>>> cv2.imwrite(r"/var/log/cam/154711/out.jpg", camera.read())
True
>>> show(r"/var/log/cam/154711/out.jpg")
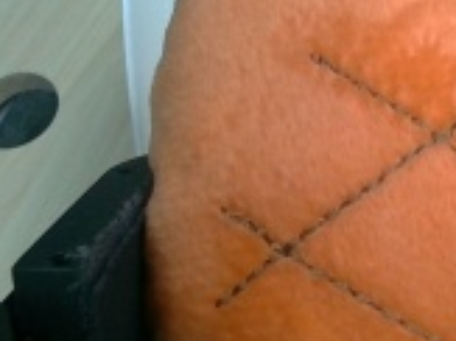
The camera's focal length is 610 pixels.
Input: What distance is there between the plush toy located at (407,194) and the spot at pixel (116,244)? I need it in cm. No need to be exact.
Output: approx. 3 centimeters
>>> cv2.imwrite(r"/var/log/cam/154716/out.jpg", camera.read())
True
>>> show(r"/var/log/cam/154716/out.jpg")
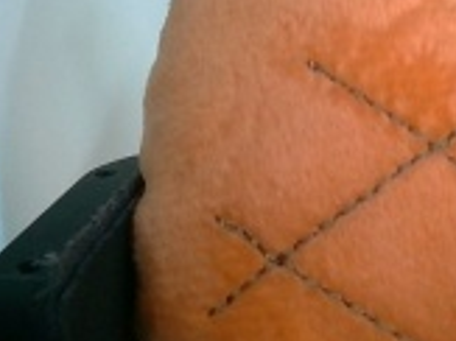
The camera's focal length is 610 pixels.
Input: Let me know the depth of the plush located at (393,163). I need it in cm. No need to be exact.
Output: approx. 7 centimeters
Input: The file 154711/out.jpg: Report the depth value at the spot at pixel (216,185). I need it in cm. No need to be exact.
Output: approx. 7 centimeters
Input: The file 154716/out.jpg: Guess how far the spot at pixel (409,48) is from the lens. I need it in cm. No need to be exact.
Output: approx. 7 centimeters
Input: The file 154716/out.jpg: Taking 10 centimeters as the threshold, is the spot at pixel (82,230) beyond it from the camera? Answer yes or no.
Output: no
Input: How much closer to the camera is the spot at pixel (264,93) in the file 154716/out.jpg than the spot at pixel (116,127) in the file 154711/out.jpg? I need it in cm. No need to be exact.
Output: 28 centimeters
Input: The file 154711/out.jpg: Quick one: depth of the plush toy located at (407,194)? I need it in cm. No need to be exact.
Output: approx. 7 centimeters
